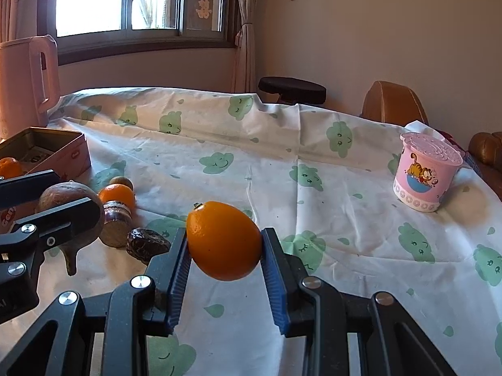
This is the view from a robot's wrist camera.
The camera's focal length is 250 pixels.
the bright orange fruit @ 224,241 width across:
0.032 m.
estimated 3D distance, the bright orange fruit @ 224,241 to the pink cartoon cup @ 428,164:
0.290 m.
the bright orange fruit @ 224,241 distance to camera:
0.101 m.
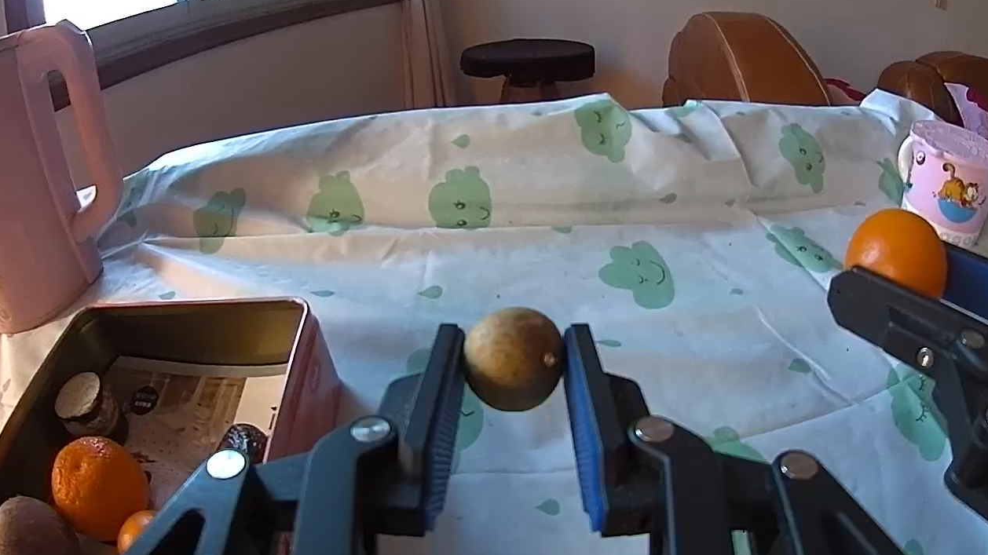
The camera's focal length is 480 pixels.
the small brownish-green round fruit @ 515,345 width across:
0.022 m.
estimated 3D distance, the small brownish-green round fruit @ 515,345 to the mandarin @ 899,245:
0.110 m.
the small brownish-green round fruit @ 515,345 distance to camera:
0.104 m.
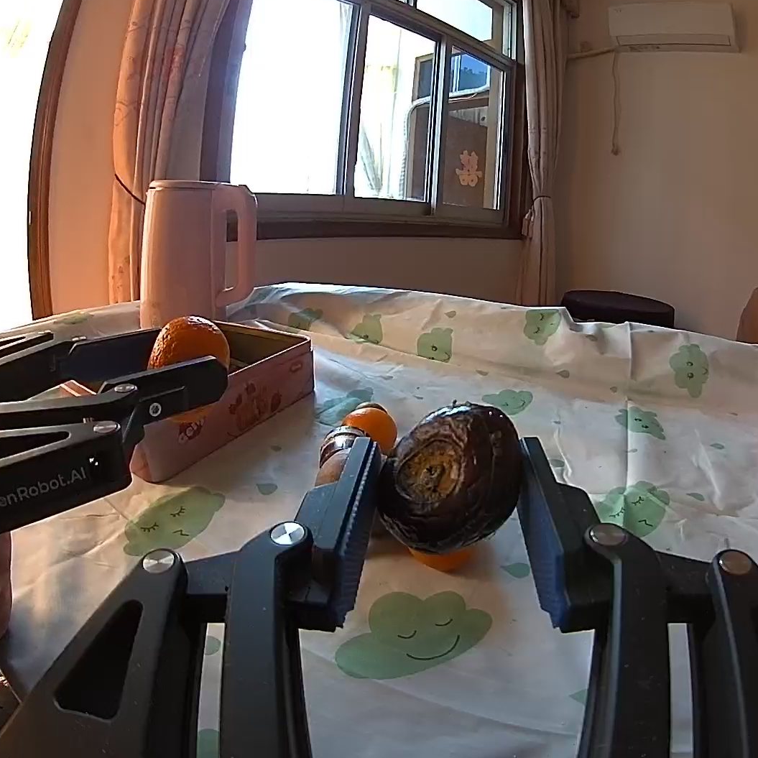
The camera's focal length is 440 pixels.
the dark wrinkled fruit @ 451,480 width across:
0.035 m.
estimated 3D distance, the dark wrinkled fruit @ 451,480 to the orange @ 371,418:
0.197 m.
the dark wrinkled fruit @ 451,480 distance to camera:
0.100 m.
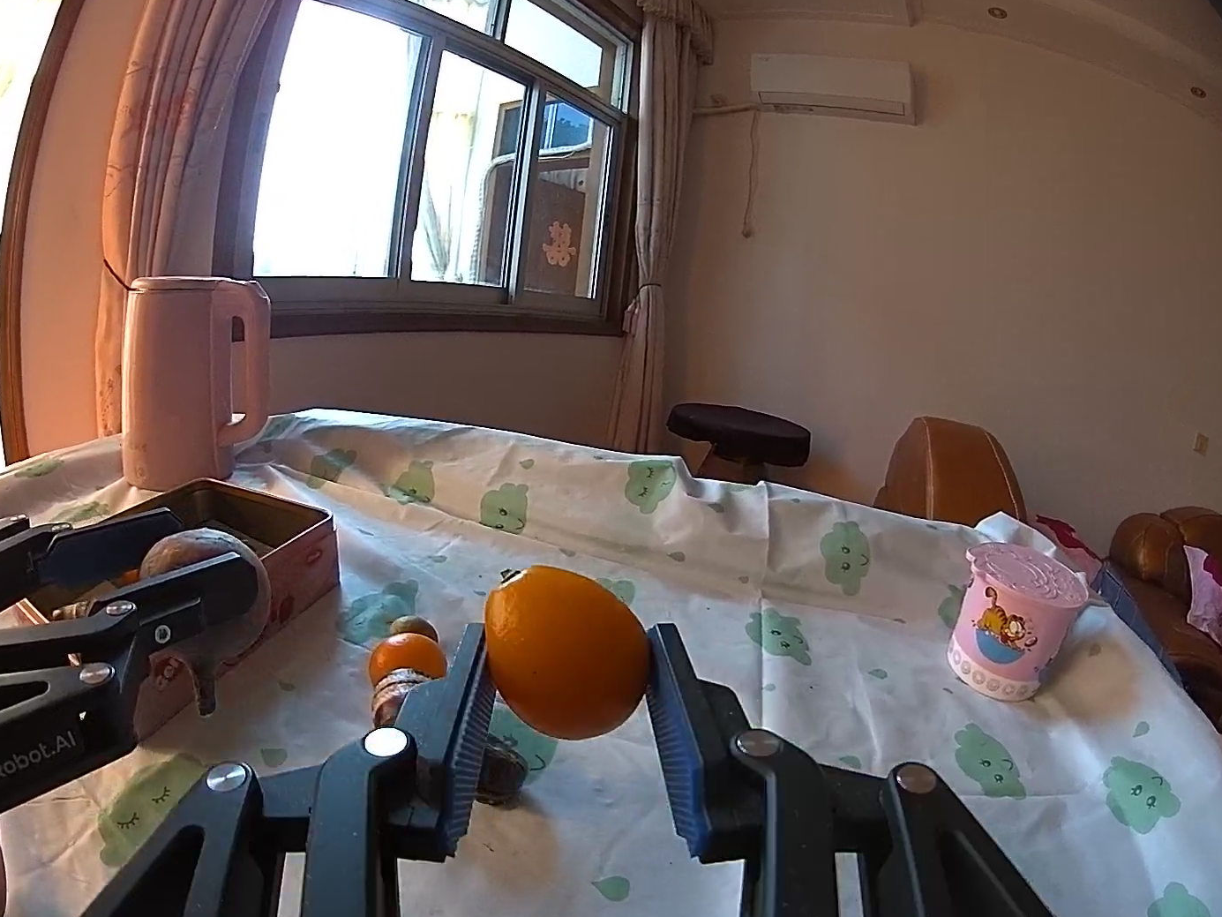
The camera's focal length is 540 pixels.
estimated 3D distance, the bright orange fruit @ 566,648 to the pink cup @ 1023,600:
0.322 m.
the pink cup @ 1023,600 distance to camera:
0.245 m.
